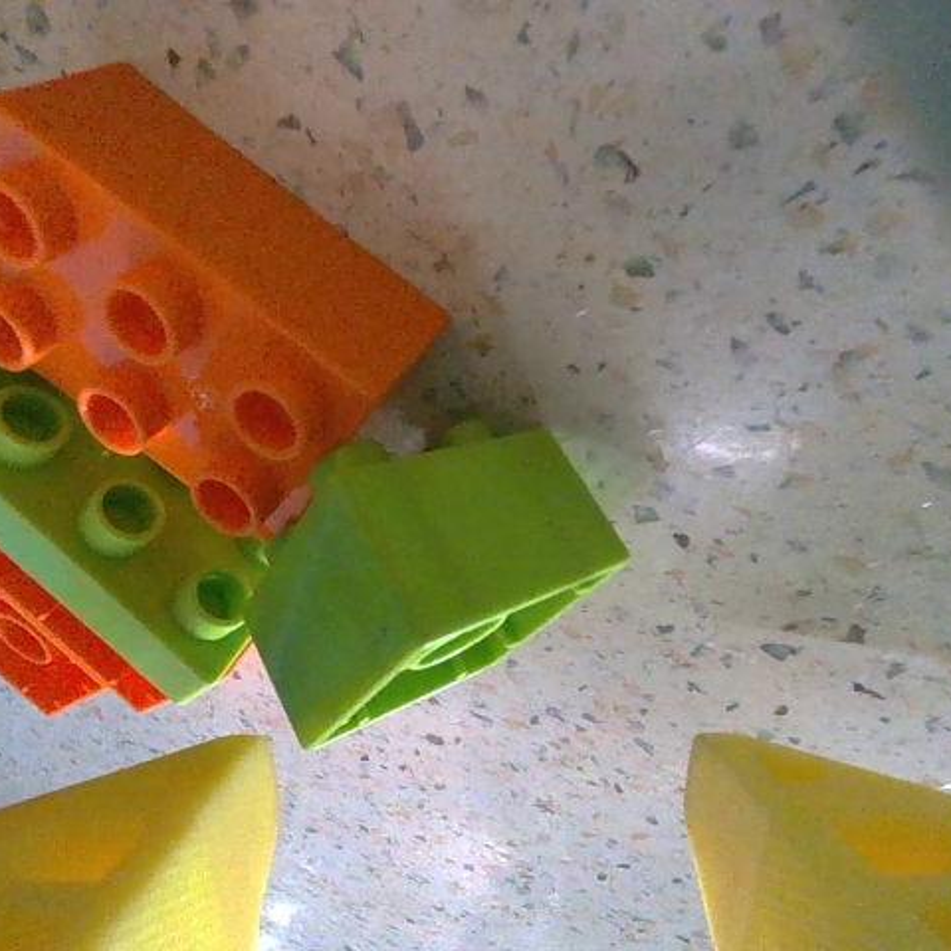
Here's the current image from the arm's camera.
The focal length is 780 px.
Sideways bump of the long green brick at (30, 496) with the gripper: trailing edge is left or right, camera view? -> Right
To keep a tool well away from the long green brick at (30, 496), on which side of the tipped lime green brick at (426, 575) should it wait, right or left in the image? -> Right
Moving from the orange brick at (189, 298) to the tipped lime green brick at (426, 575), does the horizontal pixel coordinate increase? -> Yes
